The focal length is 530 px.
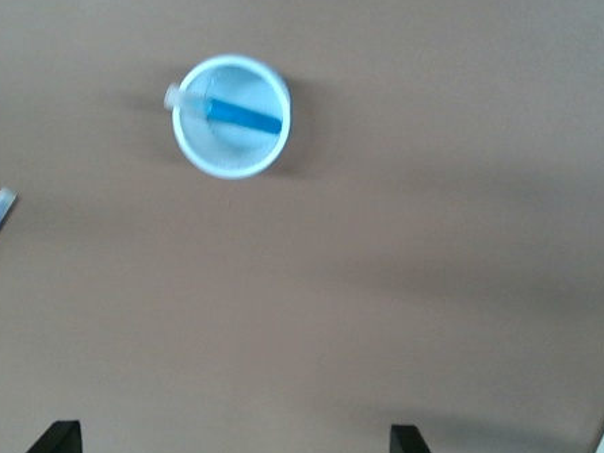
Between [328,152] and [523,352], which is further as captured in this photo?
[523,352]

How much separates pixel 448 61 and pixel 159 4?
26.2 centimetres

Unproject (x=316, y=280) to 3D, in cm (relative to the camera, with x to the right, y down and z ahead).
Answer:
(1.4, 5.7, 54.6)

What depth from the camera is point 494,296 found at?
547 mm

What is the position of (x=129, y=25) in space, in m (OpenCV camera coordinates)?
(-0.156, -0.182, 0.471)

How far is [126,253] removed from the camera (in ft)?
1.779

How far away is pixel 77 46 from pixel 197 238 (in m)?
0.212

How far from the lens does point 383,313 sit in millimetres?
556

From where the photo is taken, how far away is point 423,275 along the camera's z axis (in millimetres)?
541

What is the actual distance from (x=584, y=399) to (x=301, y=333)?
32.2 centimetres

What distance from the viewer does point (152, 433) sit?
0.617 meters

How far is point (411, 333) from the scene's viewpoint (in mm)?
563

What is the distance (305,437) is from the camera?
0.611 meters

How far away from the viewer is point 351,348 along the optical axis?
0.571 metres

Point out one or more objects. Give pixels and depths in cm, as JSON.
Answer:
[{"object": "blue marker", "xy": [241, 116], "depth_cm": 43.3}]

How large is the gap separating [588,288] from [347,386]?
0.270m

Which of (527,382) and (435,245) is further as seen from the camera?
(527,382)

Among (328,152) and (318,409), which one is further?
(318,409)
